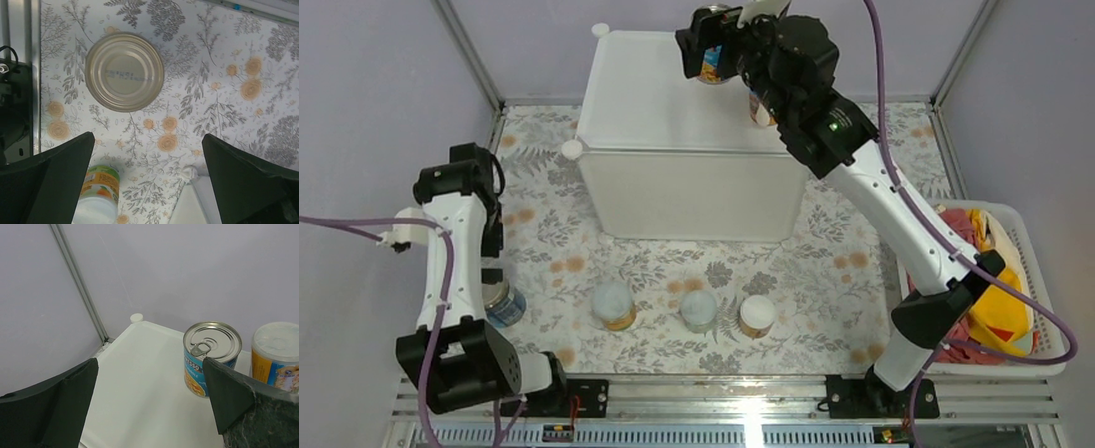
* **depth to the blue-labelled tin located at (211,352):** 0.264 m
* **Euclidean the blue-labelled tin located at (211,352)–the yellow-labelled jar located at (275,354):** 0.081 m
* **the spot at pixel (237,336) camera distance:** 0.274 m
* **front-most of the spot at pixel (38,239), the yellow-labelled jar located at (275,354):** The yellow-labelled jar located at (275,354)
* **the spot at pixel (252,422) depth estimate:** 0.076 m
